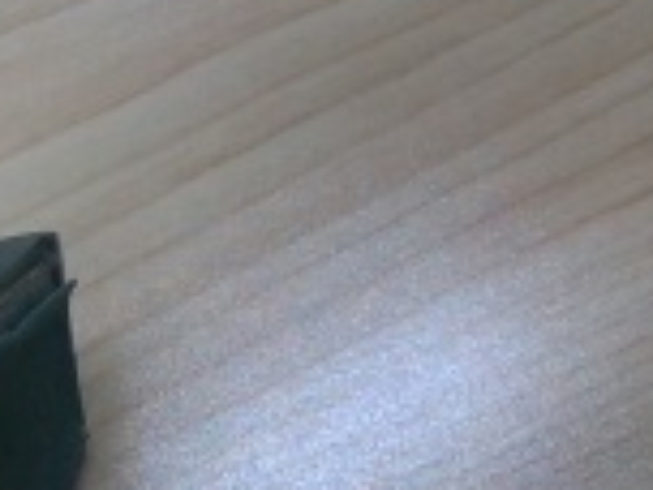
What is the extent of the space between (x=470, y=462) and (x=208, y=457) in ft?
0.091

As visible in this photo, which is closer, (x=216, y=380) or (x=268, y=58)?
(x=216, y=380)

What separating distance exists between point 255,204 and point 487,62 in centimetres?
3.6

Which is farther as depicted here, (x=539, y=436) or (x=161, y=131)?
(x=161, y=131)

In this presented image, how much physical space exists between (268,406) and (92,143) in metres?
0.041

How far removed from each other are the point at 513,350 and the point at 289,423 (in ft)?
0.085

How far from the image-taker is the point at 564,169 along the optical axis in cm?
11.3

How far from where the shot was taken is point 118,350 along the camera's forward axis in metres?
0.105

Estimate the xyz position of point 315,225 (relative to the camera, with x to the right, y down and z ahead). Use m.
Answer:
(-0.001, -0.002, 0.111)

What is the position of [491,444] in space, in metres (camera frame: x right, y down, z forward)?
(0.018, 0.021, 0.098)

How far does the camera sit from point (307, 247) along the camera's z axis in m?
0.110

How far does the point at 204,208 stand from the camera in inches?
4.44

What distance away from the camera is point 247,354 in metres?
0.104

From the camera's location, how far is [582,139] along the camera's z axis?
115 mm

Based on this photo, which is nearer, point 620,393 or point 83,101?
point 620,393

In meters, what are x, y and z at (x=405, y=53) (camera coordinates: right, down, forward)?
(0.010, -0.024, 0.122)

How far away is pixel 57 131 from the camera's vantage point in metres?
0.119

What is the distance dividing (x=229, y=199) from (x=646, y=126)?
0.052m

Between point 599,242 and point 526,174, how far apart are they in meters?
0.012

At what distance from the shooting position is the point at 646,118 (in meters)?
0.116

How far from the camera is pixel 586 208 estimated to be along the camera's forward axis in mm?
111
